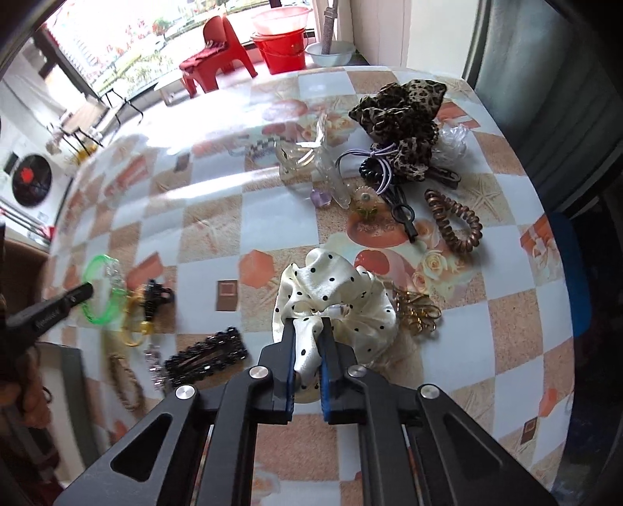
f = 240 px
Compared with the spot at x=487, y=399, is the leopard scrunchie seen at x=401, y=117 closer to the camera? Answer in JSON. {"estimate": false}
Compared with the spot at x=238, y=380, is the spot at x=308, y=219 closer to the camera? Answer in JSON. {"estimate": false}
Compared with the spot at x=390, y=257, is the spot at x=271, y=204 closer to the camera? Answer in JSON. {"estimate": false}
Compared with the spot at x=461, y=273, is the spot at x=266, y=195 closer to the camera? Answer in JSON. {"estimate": false}
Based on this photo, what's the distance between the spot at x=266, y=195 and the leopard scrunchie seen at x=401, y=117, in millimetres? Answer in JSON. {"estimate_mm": 142}
